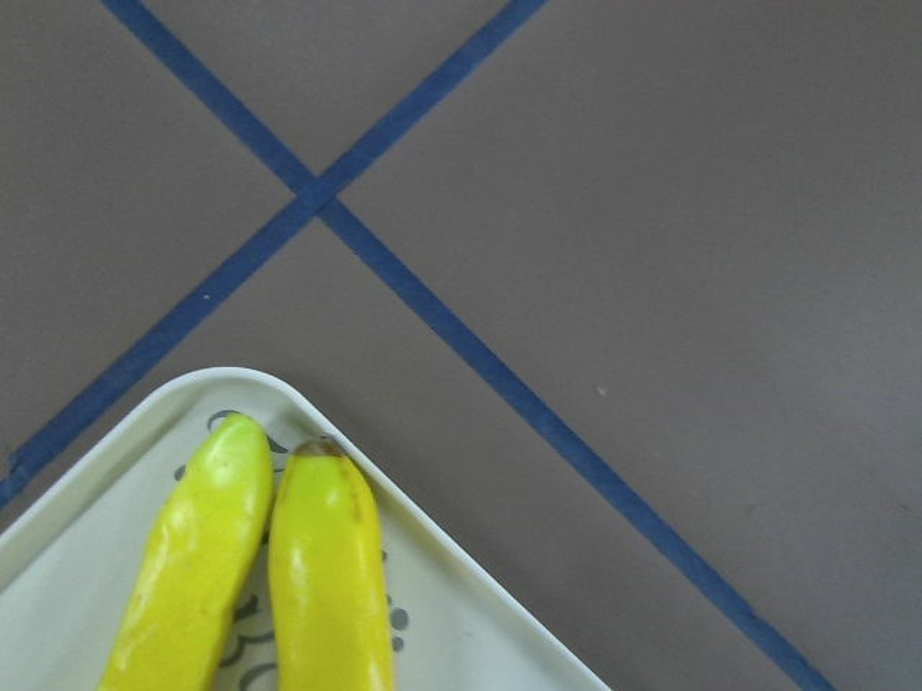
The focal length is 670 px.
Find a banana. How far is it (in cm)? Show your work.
Pixel: (327, 598)
Edge pixels: (268, 572), (381, 562)
Apparent size = sqrt((381 - 268)^2 + (572 - 562)^2) = 113 px
Physical size ≈ 3.7 cm
Depth = focal length * physical size / apparent size = 670 * 3.7 / 113 = 21.9 cm
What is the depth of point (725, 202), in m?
0.277
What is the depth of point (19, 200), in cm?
24.2
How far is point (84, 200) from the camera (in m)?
0.246
